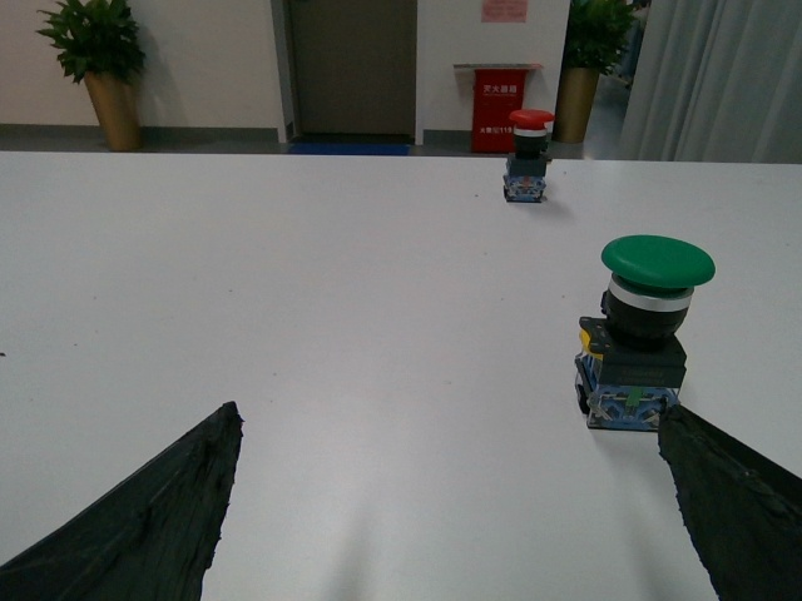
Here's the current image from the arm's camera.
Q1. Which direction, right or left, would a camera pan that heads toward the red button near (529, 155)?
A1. right

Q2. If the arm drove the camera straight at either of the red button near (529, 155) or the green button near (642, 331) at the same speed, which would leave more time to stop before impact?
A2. the red button

